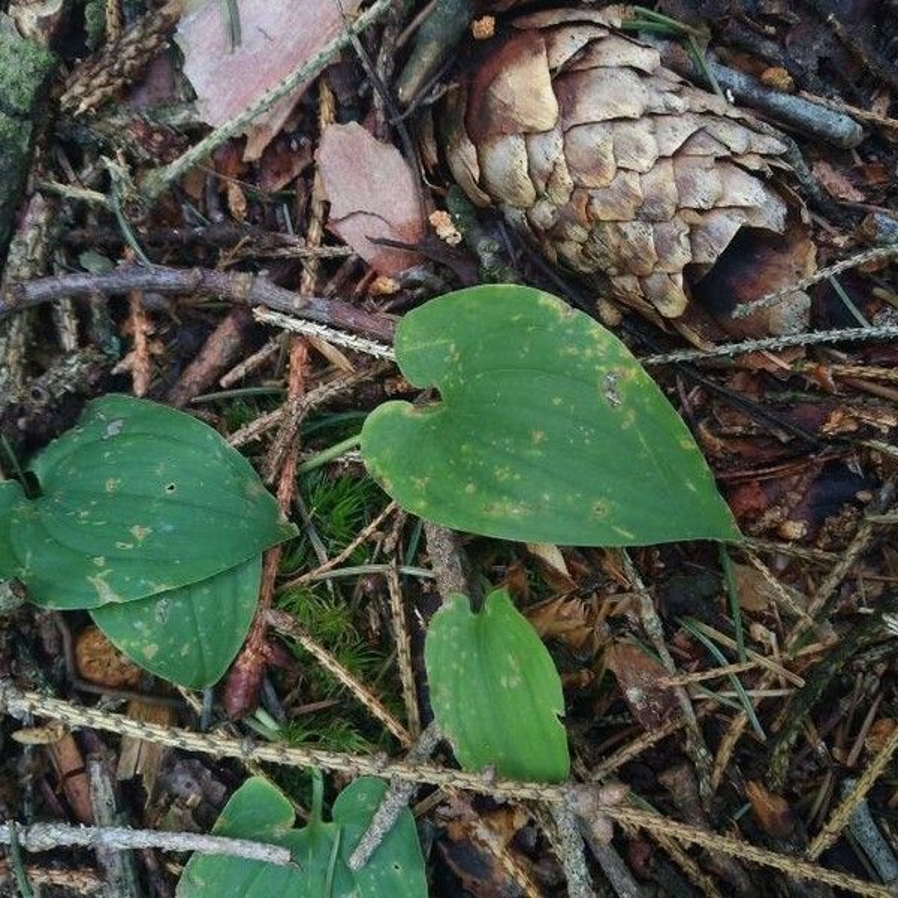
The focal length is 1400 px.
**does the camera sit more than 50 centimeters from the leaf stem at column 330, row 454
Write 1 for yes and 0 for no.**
0

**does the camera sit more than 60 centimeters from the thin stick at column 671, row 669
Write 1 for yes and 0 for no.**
0

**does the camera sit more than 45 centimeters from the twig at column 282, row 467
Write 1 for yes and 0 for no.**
0

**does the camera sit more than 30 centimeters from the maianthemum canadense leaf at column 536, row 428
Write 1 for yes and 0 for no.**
0

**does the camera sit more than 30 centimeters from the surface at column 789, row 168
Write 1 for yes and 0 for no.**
0

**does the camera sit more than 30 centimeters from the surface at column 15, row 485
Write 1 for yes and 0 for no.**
0

